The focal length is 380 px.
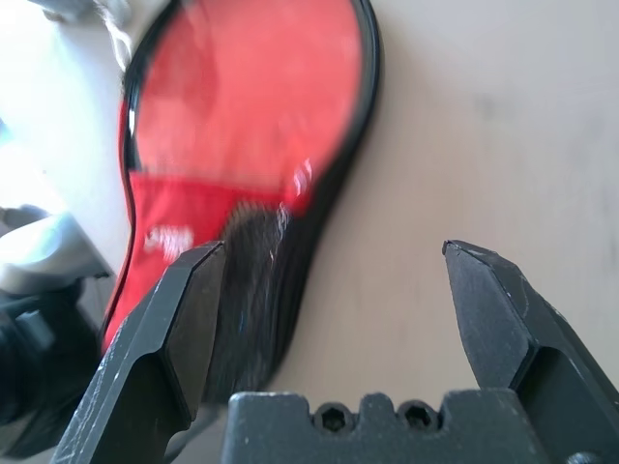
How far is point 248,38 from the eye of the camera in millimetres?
262

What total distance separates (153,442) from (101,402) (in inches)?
0.68

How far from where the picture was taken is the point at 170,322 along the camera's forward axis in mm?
83

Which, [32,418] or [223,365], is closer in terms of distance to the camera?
[223,365]

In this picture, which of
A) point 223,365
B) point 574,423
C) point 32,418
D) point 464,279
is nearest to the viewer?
point 574,423

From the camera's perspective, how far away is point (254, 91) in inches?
9.89

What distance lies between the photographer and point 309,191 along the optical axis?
0.721ft

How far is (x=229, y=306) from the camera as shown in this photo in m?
0.220

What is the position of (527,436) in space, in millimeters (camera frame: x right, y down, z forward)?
(32, 29, 54)

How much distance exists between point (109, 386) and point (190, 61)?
0.260 meters

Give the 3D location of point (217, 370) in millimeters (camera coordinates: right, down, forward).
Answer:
(-49, 79, 216)

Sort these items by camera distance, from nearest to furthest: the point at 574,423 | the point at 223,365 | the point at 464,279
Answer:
the point at 574,423, the point at 464,279, the point at 223,365

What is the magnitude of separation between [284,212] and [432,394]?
0.122 meters

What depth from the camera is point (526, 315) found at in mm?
82

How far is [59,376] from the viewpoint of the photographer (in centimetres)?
40.0

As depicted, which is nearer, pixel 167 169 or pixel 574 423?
pixel 574 423

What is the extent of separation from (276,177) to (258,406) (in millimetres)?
179

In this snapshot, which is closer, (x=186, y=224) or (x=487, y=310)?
(x=487, y=310)

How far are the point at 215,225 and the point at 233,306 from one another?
51 millimetres

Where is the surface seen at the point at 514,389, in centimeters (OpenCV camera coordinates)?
(4.6, 3.4, 8.2)

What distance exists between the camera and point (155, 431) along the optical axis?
7.8 cm

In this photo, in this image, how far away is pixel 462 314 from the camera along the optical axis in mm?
110

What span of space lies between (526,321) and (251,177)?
0.182 metres
